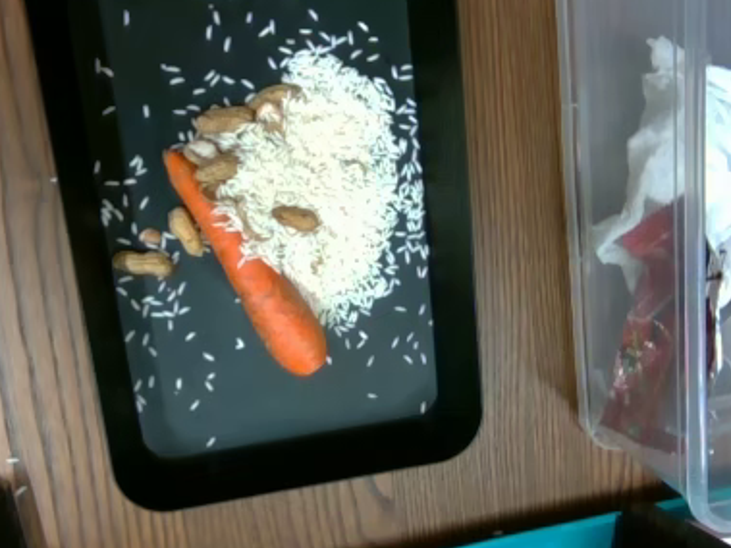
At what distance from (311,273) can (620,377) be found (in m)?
0.181

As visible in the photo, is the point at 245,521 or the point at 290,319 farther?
the point at 245,521

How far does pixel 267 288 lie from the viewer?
0.303m

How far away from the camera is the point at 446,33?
32.9 cm

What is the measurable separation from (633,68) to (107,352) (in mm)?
302

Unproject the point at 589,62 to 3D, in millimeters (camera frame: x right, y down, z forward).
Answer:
(117, -111, 344)

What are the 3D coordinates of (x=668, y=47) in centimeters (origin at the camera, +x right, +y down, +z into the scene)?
(14.6, -10.9, 31.9)

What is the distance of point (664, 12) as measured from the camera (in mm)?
316

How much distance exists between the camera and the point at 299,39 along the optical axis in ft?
1.024

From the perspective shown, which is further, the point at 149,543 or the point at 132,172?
the point at 149,543

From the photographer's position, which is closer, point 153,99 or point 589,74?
point 153,99

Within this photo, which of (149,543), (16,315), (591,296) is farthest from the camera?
(591,296)

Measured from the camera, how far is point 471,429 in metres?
0.362

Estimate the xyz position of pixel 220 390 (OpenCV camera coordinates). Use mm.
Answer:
(-77, 62, 327)

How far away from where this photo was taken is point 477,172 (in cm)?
34.7

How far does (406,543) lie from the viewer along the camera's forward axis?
0.368 m

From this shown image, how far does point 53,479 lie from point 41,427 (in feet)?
0.097

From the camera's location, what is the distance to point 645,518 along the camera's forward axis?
89 mm

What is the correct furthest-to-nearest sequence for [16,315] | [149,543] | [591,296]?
[591,296] → [149,543] → [16,315]

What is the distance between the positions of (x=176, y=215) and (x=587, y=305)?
9.15 inches

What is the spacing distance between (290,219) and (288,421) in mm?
113

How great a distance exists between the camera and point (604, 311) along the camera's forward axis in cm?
36.0

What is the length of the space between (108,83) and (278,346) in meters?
0.150
